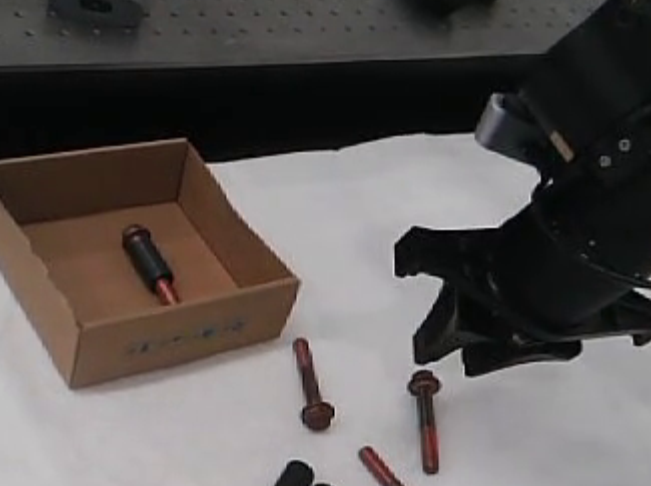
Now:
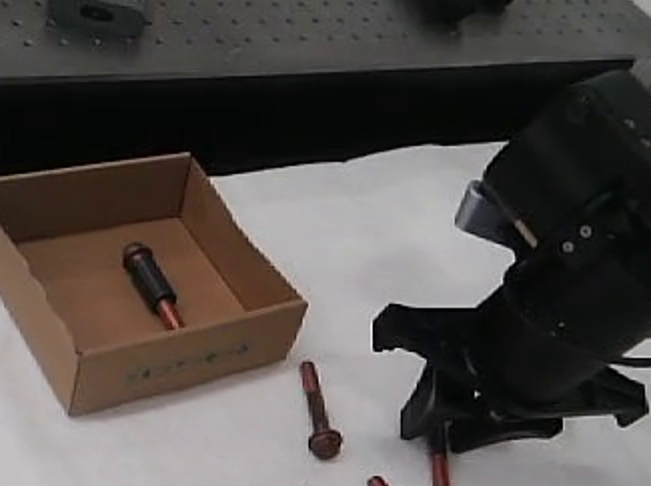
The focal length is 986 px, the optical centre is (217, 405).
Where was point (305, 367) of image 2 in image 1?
[298, 343]
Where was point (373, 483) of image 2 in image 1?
[364, 453]
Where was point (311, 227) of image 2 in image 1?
[305, 211]
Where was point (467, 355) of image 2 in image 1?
moved
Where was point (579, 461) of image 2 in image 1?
[570, 427]
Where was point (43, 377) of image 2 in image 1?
[44, 351]
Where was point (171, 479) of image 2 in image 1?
[168, 448]
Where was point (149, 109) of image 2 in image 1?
[147, 97]
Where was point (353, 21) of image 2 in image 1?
[346, 13]
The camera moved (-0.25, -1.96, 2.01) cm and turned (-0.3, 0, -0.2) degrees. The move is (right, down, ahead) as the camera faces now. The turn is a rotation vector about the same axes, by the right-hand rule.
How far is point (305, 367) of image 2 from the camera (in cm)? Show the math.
In image 1: (298, 343)
Lens distortion: small
With the camera's turn undone = (298, 343) rotated by (0.3, 0, 0.2) degrees = (298, 338)
Shift in y = 338 - 367 = -29 px
Pixels from centre = 338 - 405 = -67 px
Depth = (focal length * move down - pixels from centre * move ahead) / shift = (986 * (-1.96) - (-67) * 2.01) / (-29) = (-1932.56 - (-134.67)) / (-29) = -1797.89 / (-29) = 62.0 cm
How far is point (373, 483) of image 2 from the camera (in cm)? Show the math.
In image 1: (364, 453)
Lens distortion: small
With the camera's turn undone = (364, 453) rotated by (0.3, 0, 0.2) degrees = (364, 448)
Shift in y = 448 - 483 = -35 px
Pixels from centre = 448 - 405 = 43 px
Depth = (focal length * move down - pixels from centre * move ahead) / shift = (986 * (-1.96) - 43 * 2.01) / (-35) = (-1932.56 - 86.43) / (-35) = -2018.99 / (-35) = 57.7 cm
